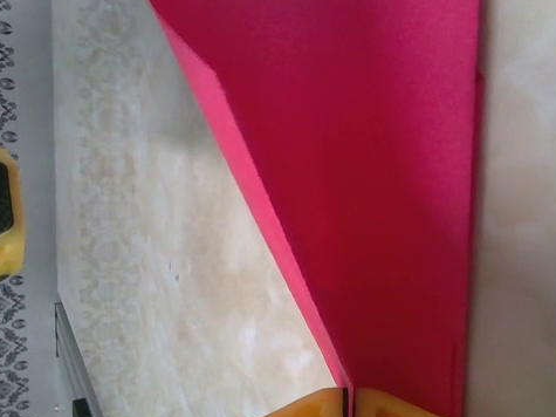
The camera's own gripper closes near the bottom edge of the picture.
Could you estimate how far the pink sheet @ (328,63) is from the fingertips of the gripper (cm)? A rough figure will do. Say it as you would aloud.
Answer: seven centimetres
